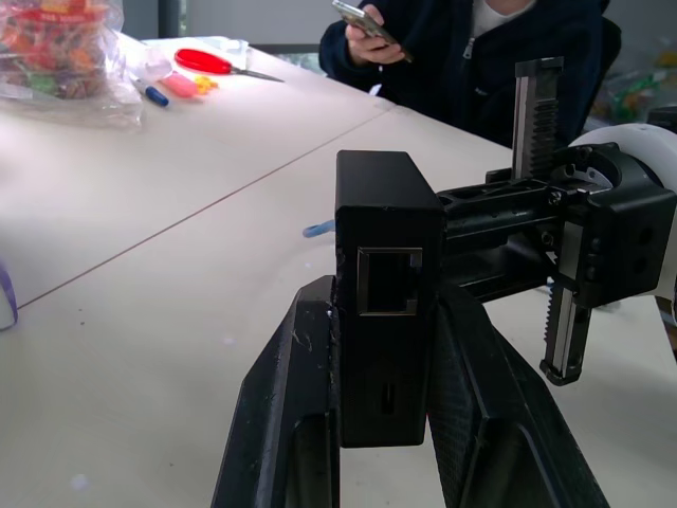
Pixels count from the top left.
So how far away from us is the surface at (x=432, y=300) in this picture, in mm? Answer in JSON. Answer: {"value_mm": 80}
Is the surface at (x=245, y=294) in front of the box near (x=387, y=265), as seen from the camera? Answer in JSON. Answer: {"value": false}
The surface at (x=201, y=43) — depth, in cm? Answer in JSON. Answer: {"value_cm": 64.3}
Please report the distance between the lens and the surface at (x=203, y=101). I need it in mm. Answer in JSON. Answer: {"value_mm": 485}
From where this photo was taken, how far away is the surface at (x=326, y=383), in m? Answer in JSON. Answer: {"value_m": 0.061}
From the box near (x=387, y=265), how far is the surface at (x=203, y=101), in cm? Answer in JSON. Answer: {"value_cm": 47.5}
